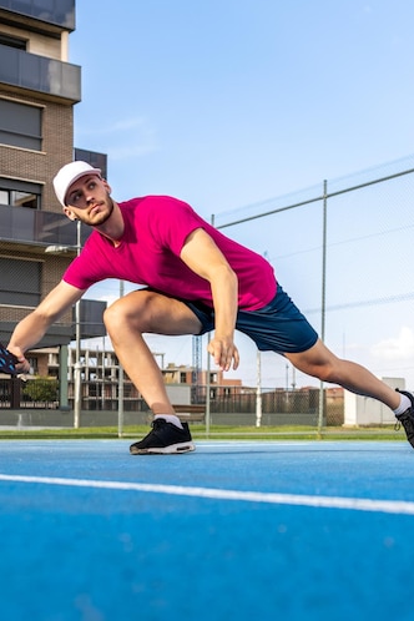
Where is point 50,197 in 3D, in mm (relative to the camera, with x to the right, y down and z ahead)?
(-4523, -3261, 26966)

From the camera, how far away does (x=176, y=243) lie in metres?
4.17

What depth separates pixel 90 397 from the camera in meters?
29.5

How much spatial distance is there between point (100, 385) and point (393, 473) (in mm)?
29653

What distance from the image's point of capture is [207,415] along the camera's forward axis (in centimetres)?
1364

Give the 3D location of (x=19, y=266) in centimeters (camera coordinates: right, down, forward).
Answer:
(-517, -122, 2577)

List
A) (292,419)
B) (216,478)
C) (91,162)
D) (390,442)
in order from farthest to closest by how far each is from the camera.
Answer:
(91,162)
(292,419)
(390,442)
(216,478)

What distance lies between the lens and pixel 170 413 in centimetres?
485

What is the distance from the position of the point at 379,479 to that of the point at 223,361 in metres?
0.83

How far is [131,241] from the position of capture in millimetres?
4462

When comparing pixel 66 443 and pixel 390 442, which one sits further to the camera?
pixel 390 442

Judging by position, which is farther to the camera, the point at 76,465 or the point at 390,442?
the point at 390,442

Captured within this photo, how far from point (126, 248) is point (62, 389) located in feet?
72.1

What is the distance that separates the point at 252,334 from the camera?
509cm

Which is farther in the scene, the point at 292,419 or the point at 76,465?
the point at 292,419

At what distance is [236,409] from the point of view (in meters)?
25.5

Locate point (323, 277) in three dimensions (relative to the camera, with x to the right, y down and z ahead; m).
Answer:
(1.49, -0.42, 11.96)

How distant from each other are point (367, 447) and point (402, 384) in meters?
3.67

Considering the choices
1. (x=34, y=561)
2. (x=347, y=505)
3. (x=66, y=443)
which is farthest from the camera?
(x=66, y=443)

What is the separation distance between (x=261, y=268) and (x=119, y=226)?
0.83 metres

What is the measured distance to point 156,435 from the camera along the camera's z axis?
4.75m

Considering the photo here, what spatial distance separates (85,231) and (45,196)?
4426 mm

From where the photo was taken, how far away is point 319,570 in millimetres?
1263
